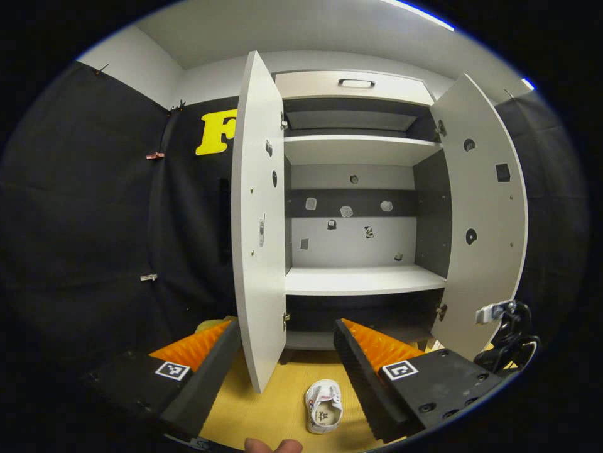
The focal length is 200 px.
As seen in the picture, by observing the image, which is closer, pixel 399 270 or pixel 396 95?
pixel 396 95

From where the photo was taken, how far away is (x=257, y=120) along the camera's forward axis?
290 mm

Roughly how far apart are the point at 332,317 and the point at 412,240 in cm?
45.8

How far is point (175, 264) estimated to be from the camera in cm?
86.6

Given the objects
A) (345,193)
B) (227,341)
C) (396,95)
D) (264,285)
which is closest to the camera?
(227,341)

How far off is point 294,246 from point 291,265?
0.273 ft

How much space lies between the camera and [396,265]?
2.333 feet

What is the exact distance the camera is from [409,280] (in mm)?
513

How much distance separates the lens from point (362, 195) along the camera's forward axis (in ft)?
2.426

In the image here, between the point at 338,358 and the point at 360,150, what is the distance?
0.780m

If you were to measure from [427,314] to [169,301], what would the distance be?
117.0 cm

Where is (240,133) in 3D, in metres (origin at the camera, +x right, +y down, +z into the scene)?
(-0.081, -0.146, 0.241)

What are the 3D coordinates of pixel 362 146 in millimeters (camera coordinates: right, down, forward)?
(188, -274, 550)

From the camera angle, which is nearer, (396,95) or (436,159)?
(396,95)

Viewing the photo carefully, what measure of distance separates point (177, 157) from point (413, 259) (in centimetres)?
128.7

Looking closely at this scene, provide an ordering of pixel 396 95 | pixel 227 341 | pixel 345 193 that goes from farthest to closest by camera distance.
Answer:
1. pixel 345 193
2. pixel 396 95
3. pixel 227 341

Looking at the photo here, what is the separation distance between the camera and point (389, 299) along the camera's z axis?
0.701 metres

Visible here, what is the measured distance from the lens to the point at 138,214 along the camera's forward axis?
73.7 cm

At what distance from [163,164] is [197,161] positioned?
20.0 cm

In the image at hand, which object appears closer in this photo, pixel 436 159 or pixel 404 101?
pixel 404 101

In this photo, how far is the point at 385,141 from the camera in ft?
1.612

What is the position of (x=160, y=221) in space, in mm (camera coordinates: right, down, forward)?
(-704, -29, 829)

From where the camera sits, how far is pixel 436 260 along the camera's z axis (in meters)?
0.538
